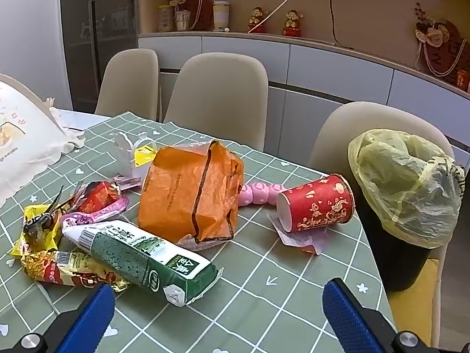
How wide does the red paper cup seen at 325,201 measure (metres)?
0.056
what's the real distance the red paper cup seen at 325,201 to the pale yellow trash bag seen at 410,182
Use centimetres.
17.5
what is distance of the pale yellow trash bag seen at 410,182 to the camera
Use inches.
13.6
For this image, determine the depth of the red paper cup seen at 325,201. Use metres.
0.311
